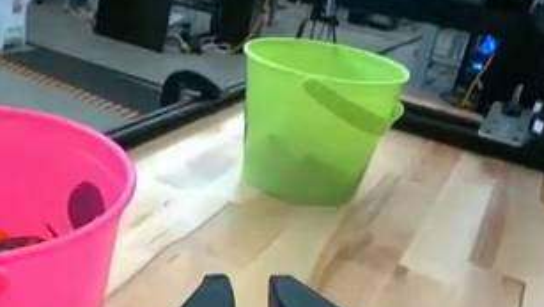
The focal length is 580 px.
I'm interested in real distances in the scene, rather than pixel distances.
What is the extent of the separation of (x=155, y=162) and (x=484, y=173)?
36.3cm

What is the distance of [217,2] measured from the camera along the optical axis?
15.295ft

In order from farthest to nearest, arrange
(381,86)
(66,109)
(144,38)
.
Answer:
(144,38), (66,109), (381,86)

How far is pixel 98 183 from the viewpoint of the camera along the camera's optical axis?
27.4 centimetres

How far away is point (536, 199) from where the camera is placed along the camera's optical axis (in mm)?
613

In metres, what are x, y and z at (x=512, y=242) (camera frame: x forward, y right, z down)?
(0.511, 0.203, 0.076)

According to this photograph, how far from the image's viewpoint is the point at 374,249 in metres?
0.458

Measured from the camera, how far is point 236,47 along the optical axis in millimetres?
4764

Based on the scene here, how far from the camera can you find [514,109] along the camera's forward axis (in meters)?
0.836

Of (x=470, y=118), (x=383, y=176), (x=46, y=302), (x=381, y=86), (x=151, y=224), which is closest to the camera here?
(x=46, y=302)

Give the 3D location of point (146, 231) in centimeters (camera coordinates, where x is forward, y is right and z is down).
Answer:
(42.0, -9.5, 5.8)

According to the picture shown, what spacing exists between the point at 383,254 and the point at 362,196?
104mm

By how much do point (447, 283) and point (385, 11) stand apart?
0.752m

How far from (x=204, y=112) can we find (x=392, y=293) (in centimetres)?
34.7

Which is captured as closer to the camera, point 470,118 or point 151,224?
point 151,224

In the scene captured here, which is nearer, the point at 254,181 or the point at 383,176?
the point at 254,181

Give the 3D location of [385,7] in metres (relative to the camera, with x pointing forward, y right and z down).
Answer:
(1.083, 0.198, -0.258)

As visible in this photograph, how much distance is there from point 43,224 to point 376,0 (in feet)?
2.963

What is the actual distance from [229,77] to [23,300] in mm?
3888

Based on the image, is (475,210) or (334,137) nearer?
(334,137)

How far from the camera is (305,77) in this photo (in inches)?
17.80

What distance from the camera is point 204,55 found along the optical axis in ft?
14.852

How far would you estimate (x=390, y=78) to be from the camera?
542 mm
